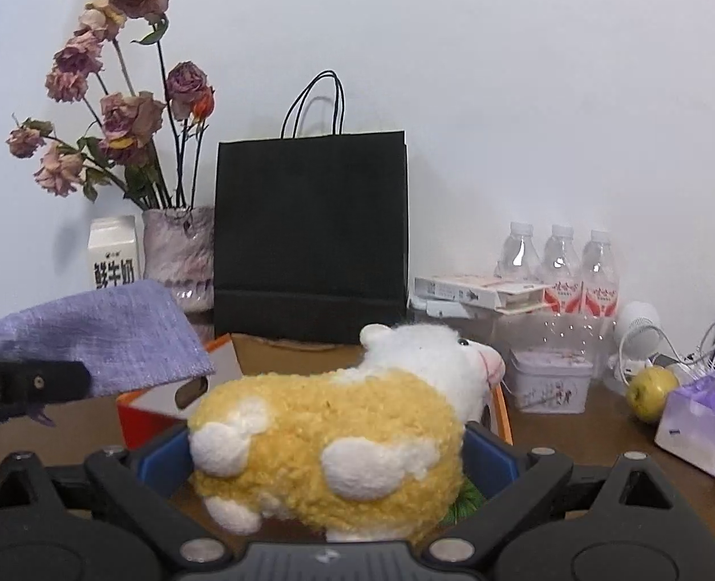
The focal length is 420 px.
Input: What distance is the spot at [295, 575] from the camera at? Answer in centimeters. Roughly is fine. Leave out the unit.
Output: 5
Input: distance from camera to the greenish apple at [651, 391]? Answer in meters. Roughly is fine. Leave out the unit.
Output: 0.41
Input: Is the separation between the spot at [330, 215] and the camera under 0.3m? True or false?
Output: false
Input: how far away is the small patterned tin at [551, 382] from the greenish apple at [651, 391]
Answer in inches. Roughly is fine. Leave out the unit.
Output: 5
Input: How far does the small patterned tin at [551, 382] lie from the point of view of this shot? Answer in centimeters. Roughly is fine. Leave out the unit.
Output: 47
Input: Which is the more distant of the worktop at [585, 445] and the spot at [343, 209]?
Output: spot at [343, 209]
